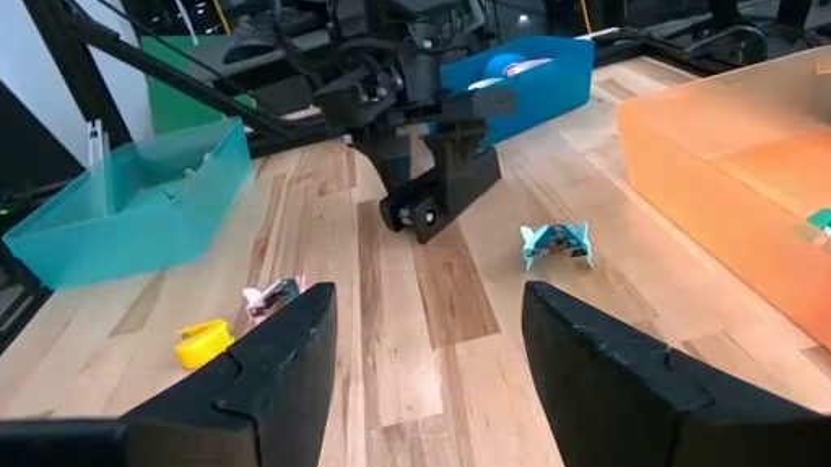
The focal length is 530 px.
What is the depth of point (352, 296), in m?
0.40
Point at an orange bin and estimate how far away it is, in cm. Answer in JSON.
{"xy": [758, 145], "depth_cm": 43.5}
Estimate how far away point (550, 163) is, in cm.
50.4
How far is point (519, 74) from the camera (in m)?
0.55
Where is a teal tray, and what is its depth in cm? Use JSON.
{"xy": [129, 222], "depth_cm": 48.4}
